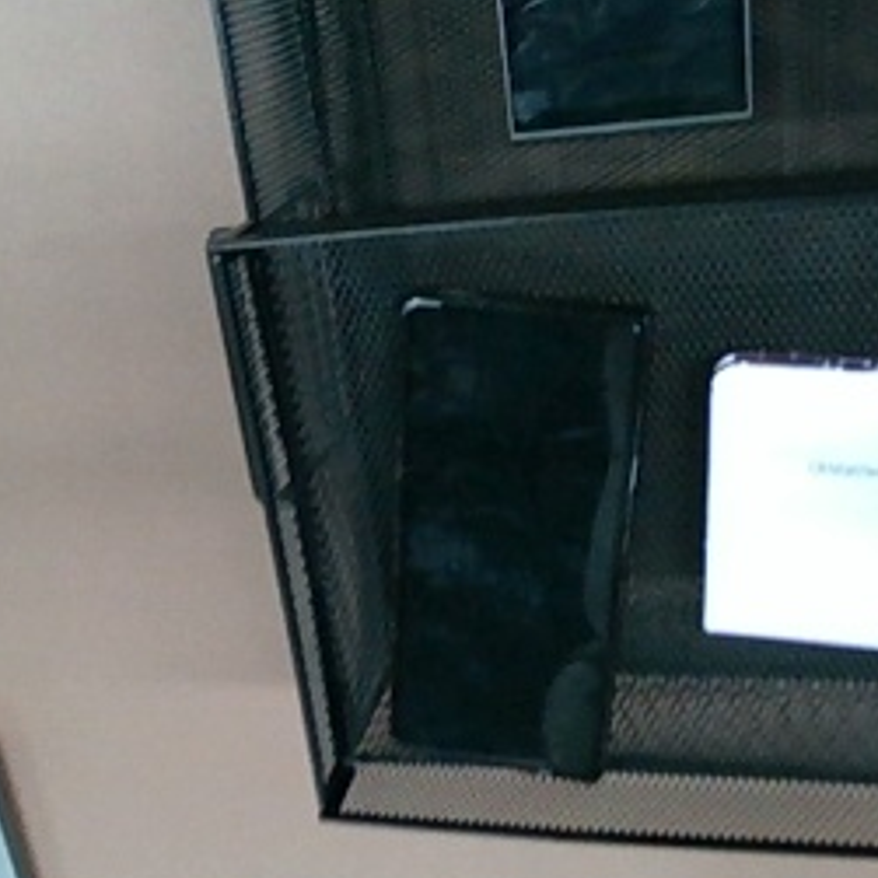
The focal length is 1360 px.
<question>In the real world, how wide is the slim black phone located at (x=522, y=404) (inches)?</question>
<answer>2.7 inches</answer>
<question>depth from camera for the slim black phone located at (x=522, y=404)
Use inches.</question>
<answer>15.5 inches</answer>
